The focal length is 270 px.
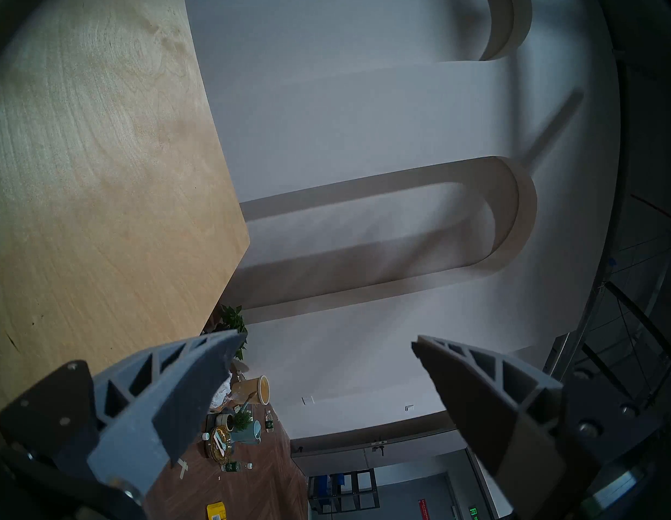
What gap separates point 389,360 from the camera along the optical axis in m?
2.062

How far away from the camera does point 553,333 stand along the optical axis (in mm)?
2153

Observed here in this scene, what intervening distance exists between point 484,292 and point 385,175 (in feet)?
3.558

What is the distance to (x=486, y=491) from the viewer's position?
2821 mm

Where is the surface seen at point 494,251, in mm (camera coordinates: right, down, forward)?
(1174, -61, 1880)

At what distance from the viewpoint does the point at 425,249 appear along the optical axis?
183.2 cm

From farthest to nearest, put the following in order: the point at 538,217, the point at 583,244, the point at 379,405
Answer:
the point at 379,405 → the point at 583,244 → the point at 538,217

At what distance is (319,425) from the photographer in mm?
2747

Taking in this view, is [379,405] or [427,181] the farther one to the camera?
[379,405]

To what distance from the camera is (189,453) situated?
3.609 feet

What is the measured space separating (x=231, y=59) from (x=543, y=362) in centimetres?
382.8

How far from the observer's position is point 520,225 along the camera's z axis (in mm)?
1726

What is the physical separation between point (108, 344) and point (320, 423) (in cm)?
309.0

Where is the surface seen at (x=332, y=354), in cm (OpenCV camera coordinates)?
(-2.2, 71.0, 196.0)

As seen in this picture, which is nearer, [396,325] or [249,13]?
[249,13]

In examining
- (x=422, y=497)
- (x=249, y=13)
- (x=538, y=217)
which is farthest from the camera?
(x=422, y=497)

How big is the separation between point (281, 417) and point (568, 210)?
3098 mm

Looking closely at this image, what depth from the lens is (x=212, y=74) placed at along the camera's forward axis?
1.228 m

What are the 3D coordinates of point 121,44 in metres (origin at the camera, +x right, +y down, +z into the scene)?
(-0.195, -0.199, 0.178)

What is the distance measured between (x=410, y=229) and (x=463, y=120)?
717 mm

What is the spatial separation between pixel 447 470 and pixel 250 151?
232.64 inches

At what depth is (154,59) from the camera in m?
0.237

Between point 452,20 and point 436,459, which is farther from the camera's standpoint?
point 436,459
